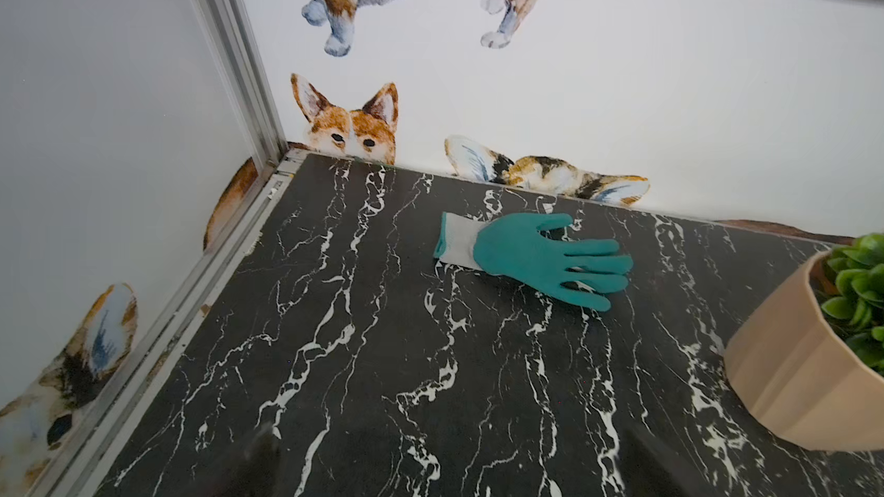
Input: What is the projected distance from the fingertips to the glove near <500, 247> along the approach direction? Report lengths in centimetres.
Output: 29.5 cm.
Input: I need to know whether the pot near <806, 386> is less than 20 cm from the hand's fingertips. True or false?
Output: False.
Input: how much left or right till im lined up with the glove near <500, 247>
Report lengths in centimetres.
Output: Right 5.4 cm.
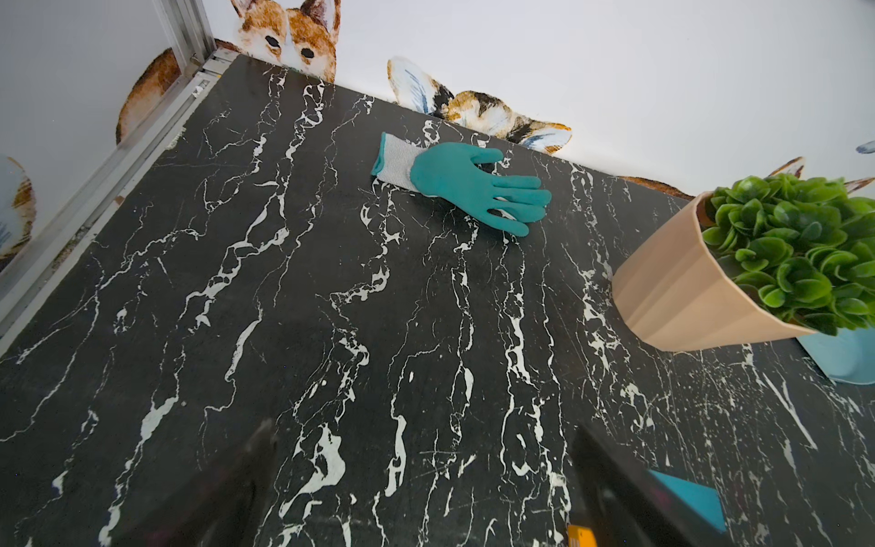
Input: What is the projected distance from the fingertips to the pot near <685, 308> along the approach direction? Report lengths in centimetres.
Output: 17.4 cm.
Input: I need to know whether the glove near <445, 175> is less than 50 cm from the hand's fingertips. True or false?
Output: True.
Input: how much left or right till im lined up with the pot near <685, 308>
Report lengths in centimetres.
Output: Right 23.9 cm.
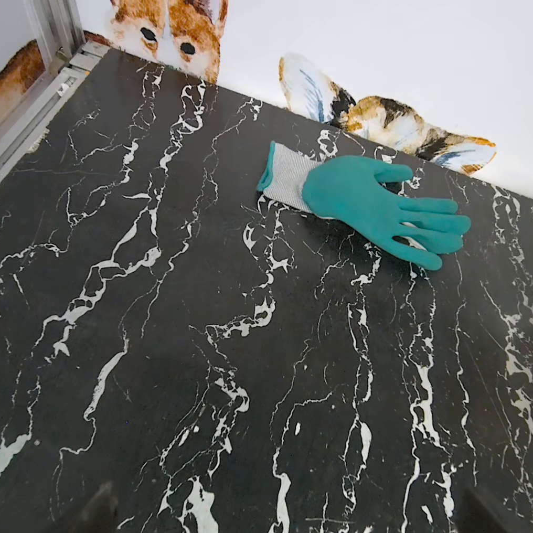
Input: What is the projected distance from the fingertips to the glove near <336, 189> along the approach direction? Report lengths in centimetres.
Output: 30.4 cm.
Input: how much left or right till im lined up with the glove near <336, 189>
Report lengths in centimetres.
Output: Right 4.5 cm.
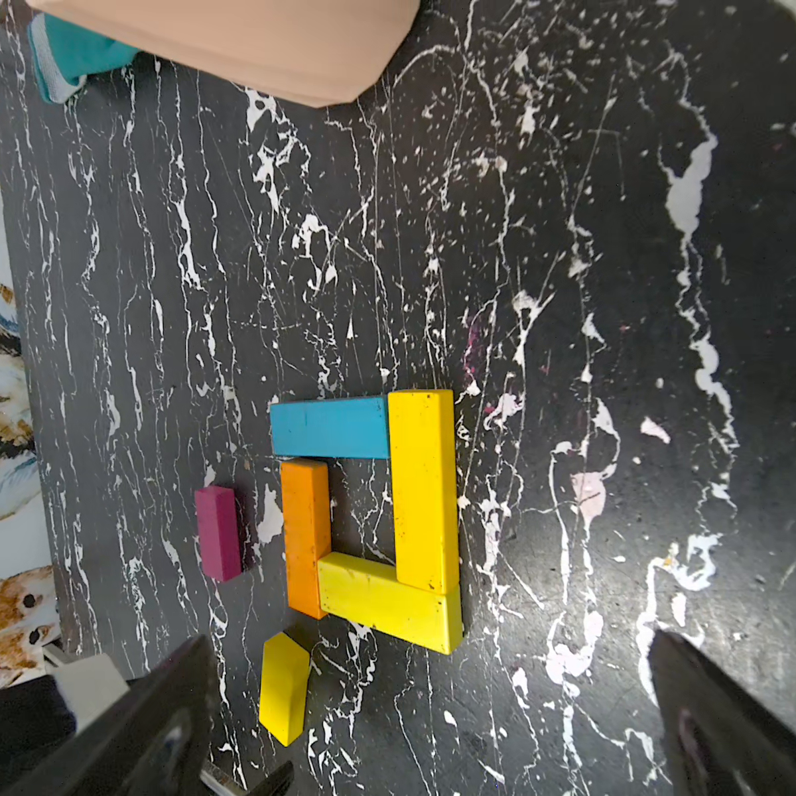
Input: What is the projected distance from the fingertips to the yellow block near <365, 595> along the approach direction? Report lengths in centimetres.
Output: 10.9 cm.
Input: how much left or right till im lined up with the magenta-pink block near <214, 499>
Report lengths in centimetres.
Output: Left 16.0 cm.
